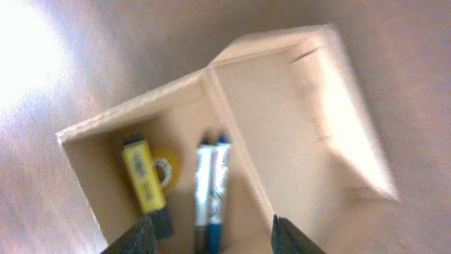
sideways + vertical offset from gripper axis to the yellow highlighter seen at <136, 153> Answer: 8.6 cm left, then 5.6 cm down
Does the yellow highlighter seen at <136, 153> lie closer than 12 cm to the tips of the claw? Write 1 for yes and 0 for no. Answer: 0
